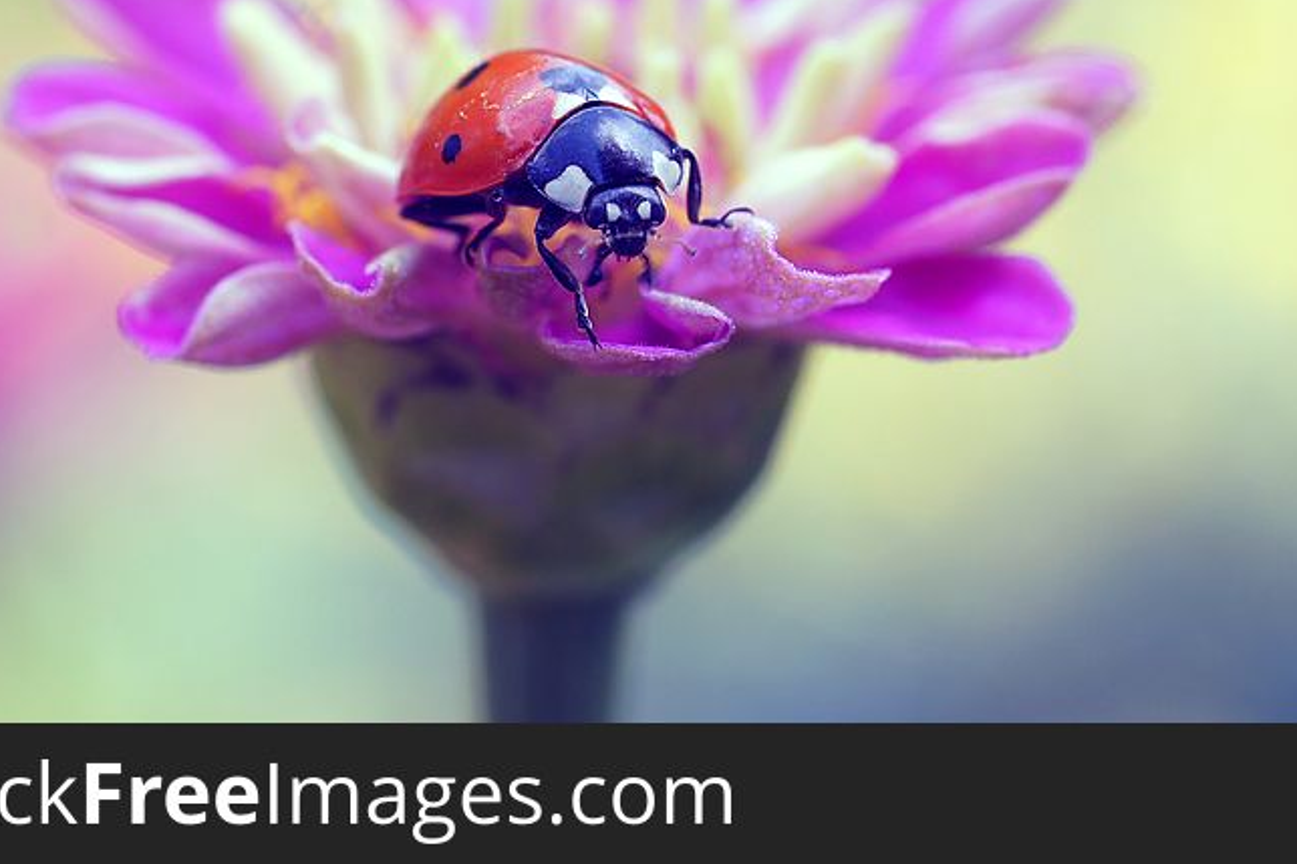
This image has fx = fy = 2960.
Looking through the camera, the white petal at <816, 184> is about 2.5 inches away.
